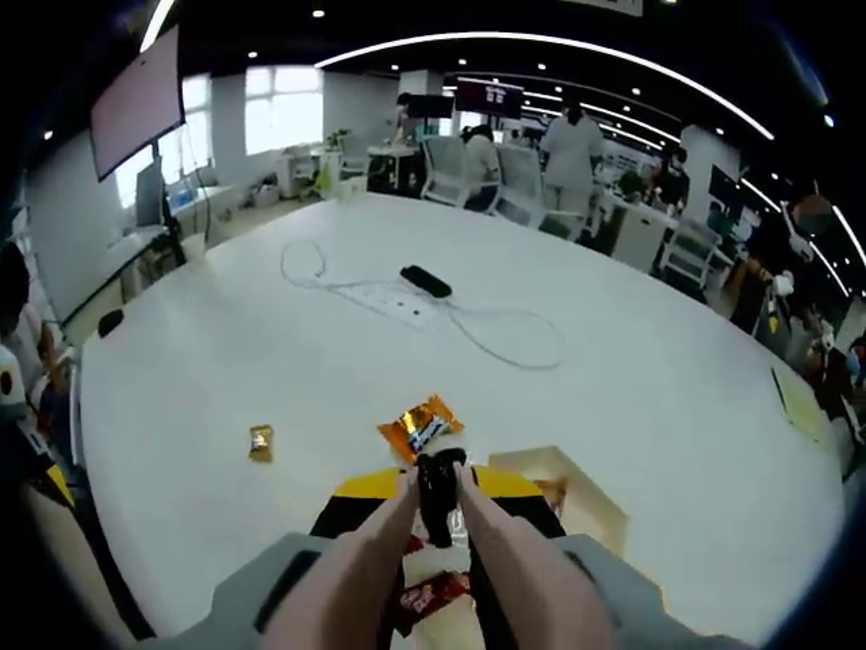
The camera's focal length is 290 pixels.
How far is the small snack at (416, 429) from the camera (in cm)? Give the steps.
Physical span ≈ 3.5 cm
Edge pixels: (393, 446), (447, 409)
Span in the image = √((447 - 393)² + (446 - 409)²) = 65 px
Depth = focal length × physical span / span in the image = 290 × 3.5 / 65 = 15.6 cm
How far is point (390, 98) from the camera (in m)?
4.460
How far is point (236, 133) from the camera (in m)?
2.773
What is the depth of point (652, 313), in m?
0.524
